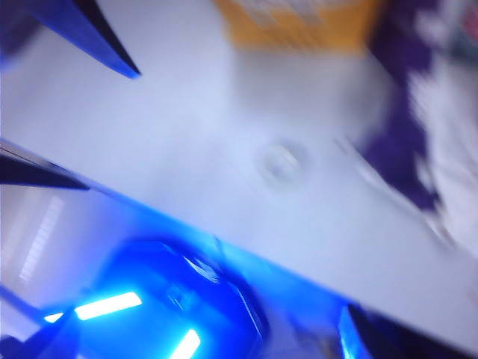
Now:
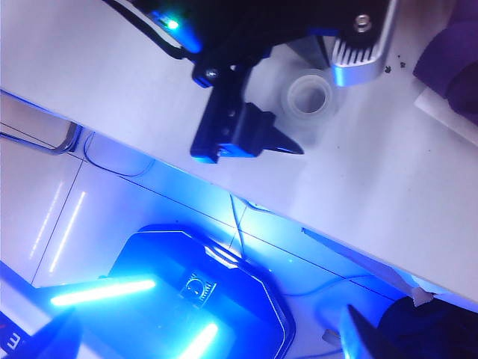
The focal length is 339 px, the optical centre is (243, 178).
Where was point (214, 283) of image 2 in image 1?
[195, 293]
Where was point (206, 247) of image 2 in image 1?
[187, 258]
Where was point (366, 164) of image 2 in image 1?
[317, 214]
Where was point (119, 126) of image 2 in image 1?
[120, 180]
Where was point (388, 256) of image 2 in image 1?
[333, 285]
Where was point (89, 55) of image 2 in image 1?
[92, 119]
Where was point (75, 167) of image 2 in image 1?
hidden
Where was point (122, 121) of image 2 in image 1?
[123, 176]
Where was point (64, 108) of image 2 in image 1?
[72, 163]
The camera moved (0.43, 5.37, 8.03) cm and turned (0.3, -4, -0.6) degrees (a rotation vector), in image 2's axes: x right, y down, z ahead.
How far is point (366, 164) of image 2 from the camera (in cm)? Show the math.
In image 1: (317, 214)
Lens distortion: small
Corrected for the turn = (317, 214) rotated by (-0.3, 4, 0.6) degrees = (342, 217)
Disparity in y = 217 − 164 = 53 px
Pixels from centre = 217 − 178 = 39 px
Depth = (focal length × move down − pixels from centre × move ahead) ÷ disparity = (339 × 5.37 − 39 × 8.03) ÷ 53 = (1820.43 − 313.17) ÷ 53 = 1507.26 ÷ 53 = 28.4 cm
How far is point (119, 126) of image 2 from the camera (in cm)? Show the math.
In image 1: (120, 180)
Lens distortion: small
Corrected for the turn = (120, 180) rotated by (-0.3, 4, 0.6) degrees = (146, 181)
Disparity in y = 181 − 126 = 55 px
Pixels from centre = 181 − 178 = 3 px
Depth = (focal length × move down − pixels from centre × move ahead) ÷ disparity = (339 × 5.37 − 3 × 8.03) ÷ 55 = (1820.43 − 24.09) ÷ 55 = 1796.34 ÷ 55 = 32.7 cm
